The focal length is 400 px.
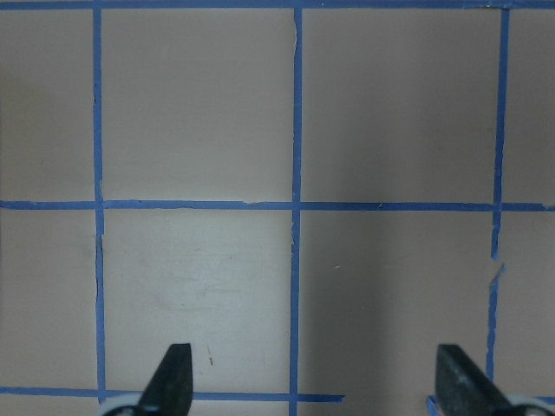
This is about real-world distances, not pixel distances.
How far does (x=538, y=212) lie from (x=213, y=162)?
0.397 meters

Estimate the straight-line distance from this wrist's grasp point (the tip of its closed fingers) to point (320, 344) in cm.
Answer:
35.6

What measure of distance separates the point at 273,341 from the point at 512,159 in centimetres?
36.3

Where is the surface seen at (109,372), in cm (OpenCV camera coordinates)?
(-21.3, 20.4, 50.3)

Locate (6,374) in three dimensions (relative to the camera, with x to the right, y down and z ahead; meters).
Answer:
(-0.346, 0.209, 0.505)

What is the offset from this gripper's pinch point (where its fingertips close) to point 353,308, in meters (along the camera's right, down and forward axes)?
(0.078, 0.064, 0.334)

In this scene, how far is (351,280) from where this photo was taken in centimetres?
49.2

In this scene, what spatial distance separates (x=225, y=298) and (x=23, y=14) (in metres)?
0.421

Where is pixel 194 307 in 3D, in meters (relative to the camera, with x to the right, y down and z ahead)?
(-0.105, 0.121, 0.497)

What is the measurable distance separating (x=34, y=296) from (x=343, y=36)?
0.495 m

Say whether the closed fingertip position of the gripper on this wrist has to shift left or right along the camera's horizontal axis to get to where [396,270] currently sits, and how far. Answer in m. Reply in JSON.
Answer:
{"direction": "right", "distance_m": 0.130}

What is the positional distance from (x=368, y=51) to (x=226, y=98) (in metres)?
0.178

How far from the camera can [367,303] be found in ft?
1.619

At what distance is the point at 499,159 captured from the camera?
48.1 cm

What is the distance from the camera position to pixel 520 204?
0.484 metres

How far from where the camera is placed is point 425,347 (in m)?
0.495

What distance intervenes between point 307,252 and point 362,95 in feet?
0.655

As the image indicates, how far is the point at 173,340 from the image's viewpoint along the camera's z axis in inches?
19.69

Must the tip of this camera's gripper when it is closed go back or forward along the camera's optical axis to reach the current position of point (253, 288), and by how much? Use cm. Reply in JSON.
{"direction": "forward", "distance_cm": 33.5}

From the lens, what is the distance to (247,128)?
0.485 meters

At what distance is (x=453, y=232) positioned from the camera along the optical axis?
0.487 metres

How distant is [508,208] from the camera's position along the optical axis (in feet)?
1.589
